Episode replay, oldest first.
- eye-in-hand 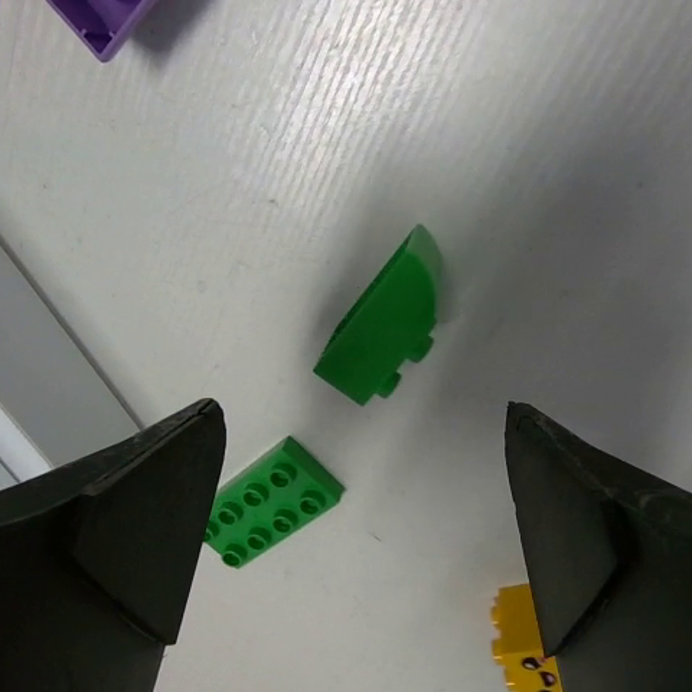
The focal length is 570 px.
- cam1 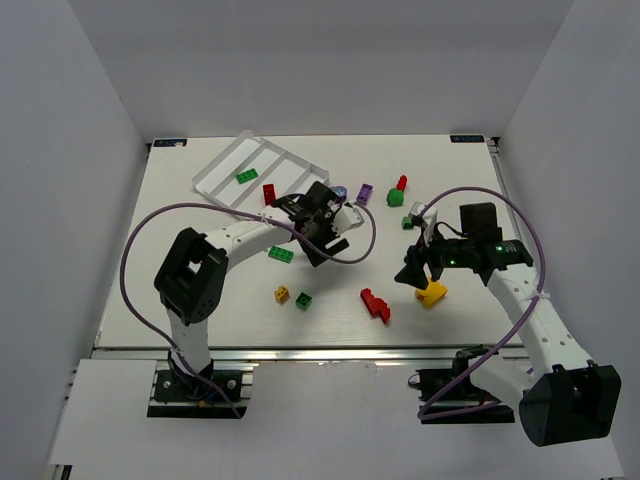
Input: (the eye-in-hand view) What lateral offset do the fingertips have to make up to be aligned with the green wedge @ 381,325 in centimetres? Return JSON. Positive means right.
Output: {"right_cm": 0.5}
